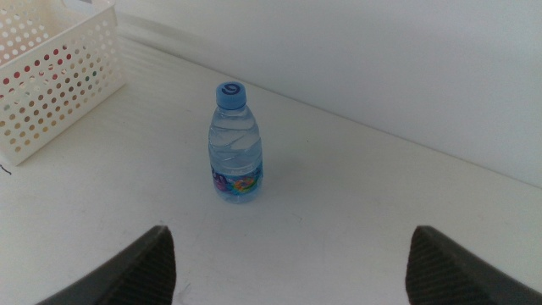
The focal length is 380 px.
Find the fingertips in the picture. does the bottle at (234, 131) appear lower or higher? The bottle at (234, 131) is higher in the picture.
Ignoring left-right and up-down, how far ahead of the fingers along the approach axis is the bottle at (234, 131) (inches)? Around 12.0 in forward.
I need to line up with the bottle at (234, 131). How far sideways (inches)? For the bottle at (234, 131): 1.9 in left.
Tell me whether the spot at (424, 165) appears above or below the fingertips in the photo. The spot at (424, 165) appears above the fingertips in the photo.
